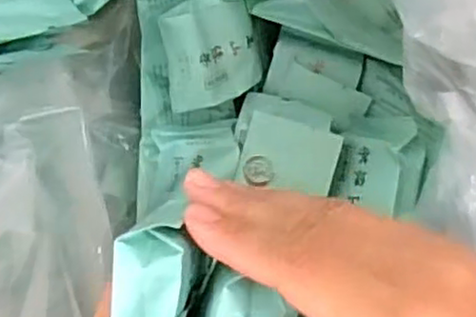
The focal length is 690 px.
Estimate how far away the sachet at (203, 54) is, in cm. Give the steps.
Opposite edges: (197, 0), (214, 106)
Real size ≈ 6.5 cm
Size in the image = √((214 − 197)² + (106 − 0)²) = 107 px
Distance from the camera = focal length × real size ÷ size in the image = 690 × 6.5 ÷ 107 = 41.9 cm
